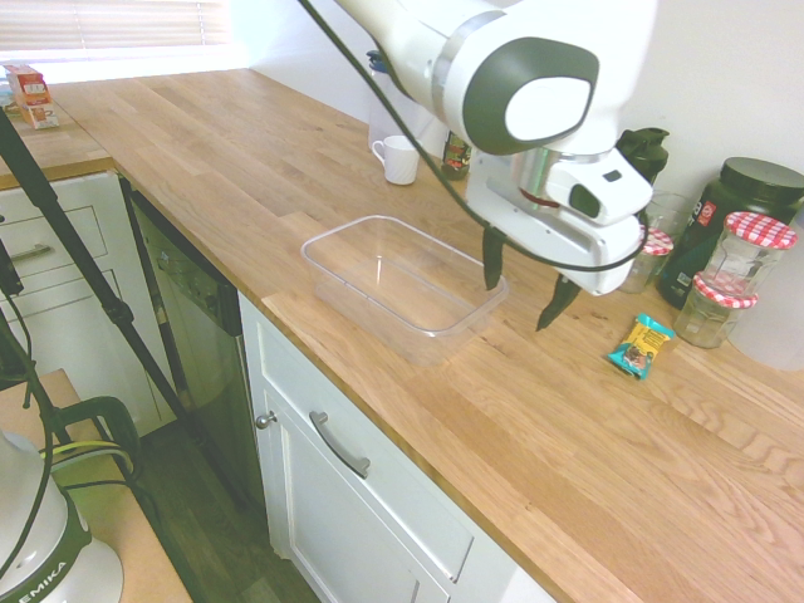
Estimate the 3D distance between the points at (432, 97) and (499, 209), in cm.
17.7
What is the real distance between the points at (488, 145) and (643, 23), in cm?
14.0
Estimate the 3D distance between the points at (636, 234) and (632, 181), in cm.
4.6
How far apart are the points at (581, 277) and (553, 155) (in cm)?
12.3
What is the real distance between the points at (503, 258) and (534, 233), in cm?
8.7
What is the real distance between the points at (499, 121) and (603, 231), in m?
0.150
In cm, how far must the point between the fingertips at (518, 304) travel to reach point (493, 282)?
4.1
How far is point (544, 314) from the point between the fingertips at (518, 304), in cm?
5.1
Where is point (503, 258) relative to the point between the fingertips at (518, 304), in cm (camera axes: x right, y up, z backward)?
-2.0, 5.6, 0.6
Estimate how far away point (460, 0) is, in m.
0.381
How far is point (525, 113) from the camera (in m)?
0.345
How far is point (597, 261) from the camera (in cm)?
45.3
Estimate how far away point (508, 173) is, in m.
0.502
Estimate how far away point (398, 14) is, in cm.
38.9
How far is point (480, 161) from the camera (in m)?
0.528
